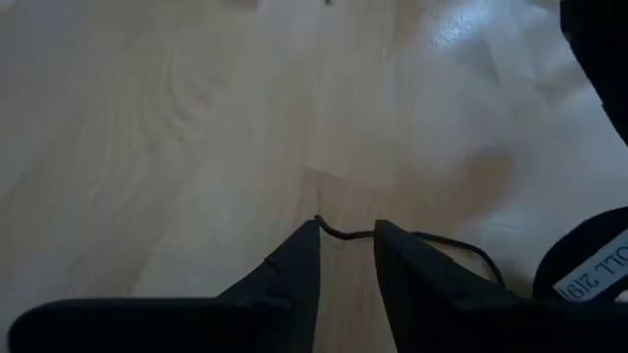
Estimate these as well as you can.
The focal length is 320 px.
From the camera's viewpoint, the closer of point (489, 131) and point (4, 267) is point (4, 267).
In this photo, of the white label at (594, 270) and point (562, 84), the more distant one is point (562, 84).
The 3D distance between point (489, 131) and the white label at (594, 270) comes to ten centimetres.
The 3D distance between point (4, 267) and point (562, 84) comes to thirty-five centimetres.
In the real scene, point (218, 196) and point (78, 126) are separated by five centimetres, point to point.
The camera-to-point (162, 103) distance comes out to thirteen centimetres.
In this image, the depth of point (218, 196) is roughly eleven centimetres.
